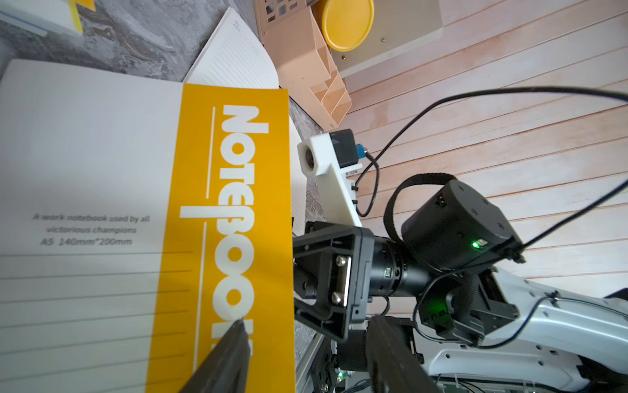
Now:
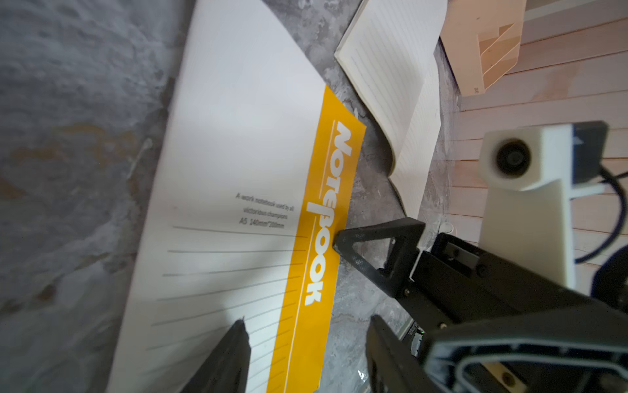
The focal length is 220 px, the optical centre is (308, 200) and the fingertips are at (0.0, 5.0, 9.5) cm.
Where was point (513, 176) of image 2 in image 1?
[312, 168]
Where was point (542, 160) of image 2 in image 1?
[315, 154]
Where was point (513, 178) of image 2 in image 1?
[312, 169]
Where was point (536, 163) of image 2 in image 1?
[314, 157]
